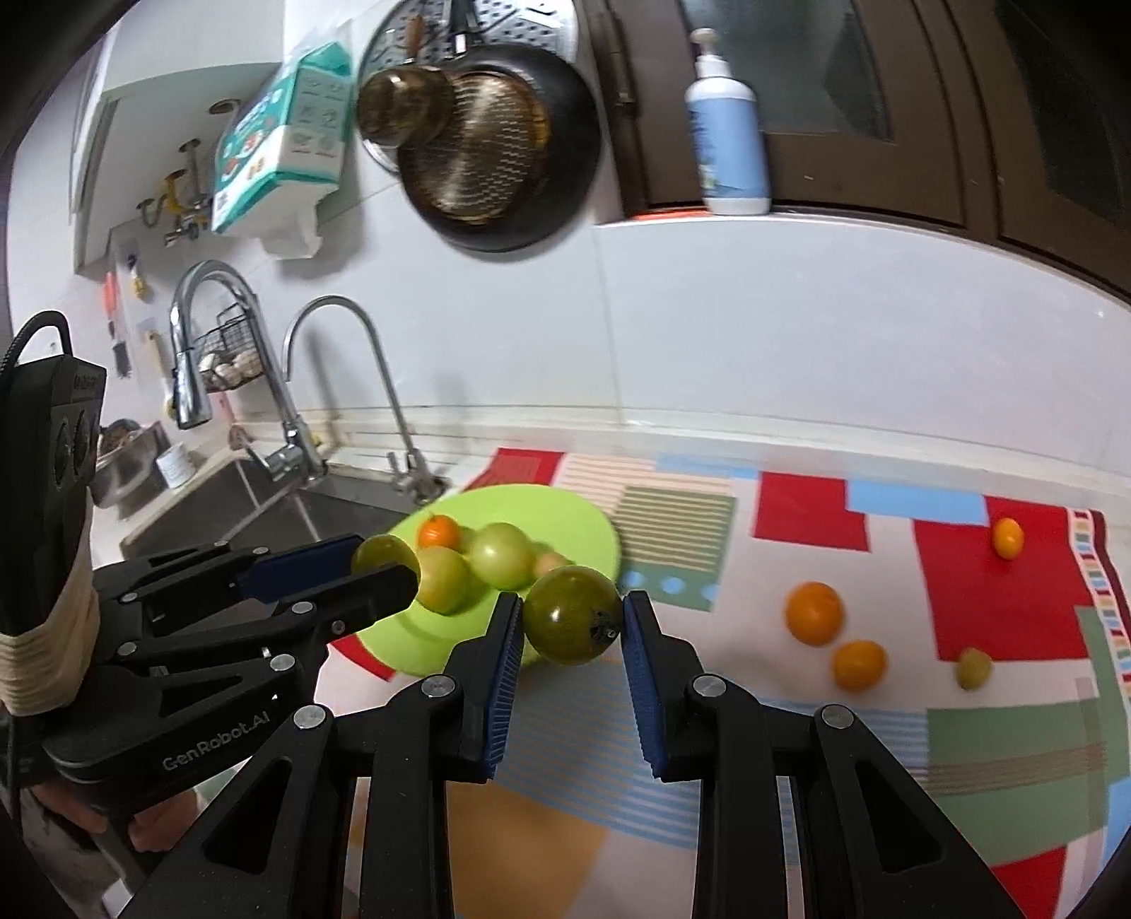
The camera sees the yellow-green fruit at [571, 611] at a depth of 11 cm.
Seen from the camera, the orange at [814, 611] lies at a depth of 23 cm.
The distance from the camera to the sink tap at [418, 483] is 48 cm.
A grasp on the yellow-green fruit at [571, 611] requires a jaw opening of about 3 cm.
